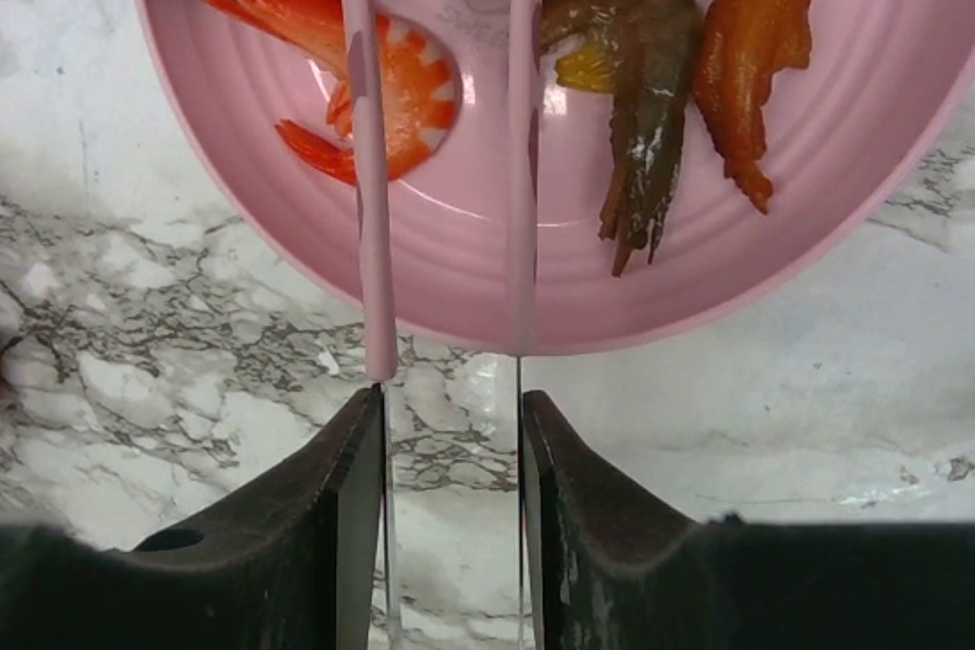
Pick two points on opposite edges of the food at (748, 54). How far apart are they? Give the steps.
Real size ≈ 2.3 cm
Edges: (703, 47), (806, 65)
Size in pixels = sqrt((806 - 703)^2 + (65 - 47)^2) = 105 px
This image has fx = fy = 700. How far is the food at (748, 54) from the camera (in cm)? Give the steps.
Depth = focal length * real size / size in pixels = 700 * 2.3 / 105 = 15.3 cm
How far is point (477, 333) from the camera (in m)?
0.182
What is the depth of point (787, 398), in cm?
19.4
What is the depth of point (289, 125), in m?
0.193
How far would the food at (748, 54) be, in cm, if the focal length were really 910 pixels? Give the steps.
Depth = focal length * real size / size in pixels = 910 * 2.3 / 105 = 19.9 cm
